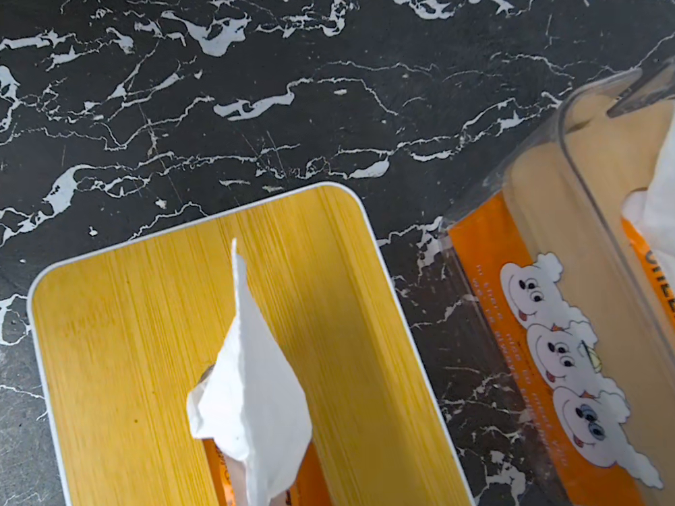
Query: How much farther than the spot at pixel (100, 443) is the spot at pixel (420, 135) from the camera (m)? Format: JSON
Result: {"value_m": 0.174}
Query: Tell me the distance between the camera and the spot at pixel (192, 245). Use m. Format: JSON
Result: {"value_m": 0.163}
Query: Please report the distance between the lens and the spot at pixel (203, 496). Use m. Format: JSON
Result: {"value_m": 0.141}
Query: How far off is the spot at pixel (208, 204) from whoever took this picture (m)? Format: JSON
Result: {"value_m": 0.265}
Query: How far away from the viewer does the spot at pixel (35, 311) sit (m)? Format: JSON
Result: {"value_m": 0.143}
